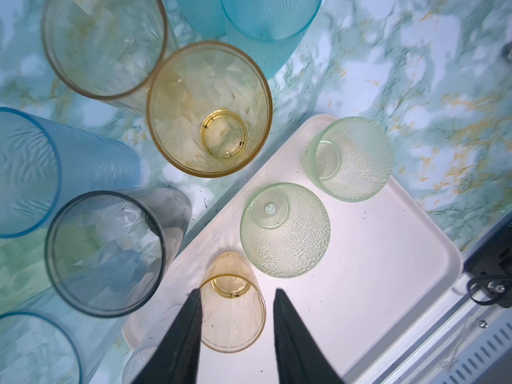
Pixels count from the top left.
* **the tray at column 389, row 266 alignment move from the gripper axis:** 20.2 cm to the right, 13.7 cm down.
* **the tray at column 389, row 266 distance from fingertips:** 28.1 cm.
